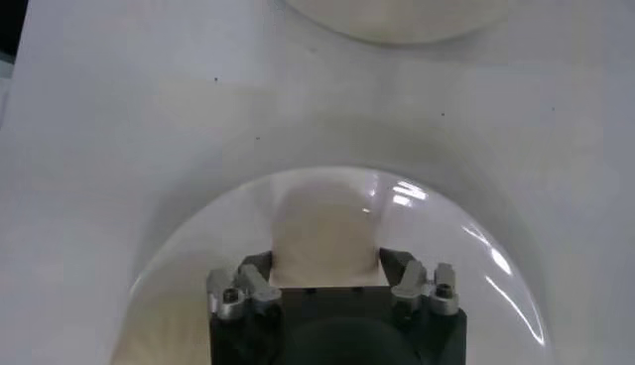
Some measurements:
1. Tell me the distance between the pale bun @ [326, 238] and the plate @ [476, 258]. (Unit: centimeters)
11.3 cm.
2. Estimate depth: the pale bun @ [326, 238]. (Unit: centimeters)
26.0 cm.
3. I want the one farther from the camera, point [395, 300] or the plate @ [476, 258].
The plate @ [476, 258].
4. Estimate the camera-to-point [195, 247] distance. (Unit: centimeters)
23.3 cm.
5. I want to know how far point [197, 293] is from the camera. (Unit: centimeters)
23.5 cm.
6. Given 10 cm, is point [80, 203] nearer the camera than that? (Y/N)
N.
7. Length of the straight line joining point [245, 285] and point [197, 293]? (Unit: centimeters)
9.1 cm.
